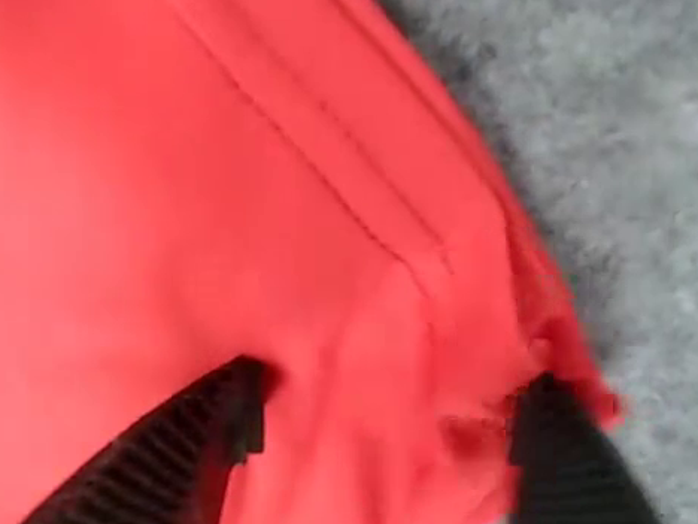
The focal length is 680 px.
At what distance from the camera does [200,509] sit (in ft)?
0.304

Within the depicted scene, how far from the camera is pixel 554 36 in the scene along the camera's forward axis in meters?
0.097

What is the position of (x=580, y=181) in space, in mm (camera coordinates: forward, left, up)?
(106, -35, 12)

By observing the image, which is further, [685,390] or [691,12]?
[685,390]

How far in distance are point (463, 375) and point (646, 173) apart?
1.65 inches

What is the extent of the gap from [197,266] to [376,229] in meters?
0.031

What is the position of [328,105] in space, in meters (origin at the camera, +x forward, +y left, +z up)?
(0.102, 0.003, 0.023)

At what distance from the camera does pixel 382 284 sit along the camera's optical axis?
11.2cm

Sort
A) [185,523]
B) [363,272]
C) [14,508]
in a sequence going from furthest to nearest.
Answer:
[14,508], [363,272], [185,523]

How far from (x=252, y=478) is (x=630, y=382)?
0.072m

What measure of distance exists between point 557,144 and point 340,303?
0.137ft

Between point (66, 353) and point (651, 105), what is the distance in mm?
106

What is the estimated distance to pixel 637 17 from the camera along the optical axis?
9.5 centimetres

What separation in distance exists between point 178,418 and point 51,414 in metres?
0.039

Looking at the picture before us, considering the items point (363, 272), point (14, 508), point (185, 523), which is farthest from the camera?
point (14, 508)

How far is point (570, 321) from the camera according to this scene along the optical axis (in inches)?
4.34

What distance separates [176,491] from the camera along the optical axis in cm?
9.2

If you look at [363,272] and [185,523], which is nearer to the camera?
[185,523]

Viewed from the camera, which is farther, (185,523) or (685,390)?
(685,390)

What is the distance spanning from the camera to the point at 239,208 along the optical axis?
10.9 cm

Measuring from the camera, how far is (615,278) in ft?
0.371

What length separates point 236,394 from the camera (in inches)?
4.45

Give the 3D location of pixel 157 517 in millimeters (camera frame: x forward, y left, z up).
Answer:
(88, 25, -34)
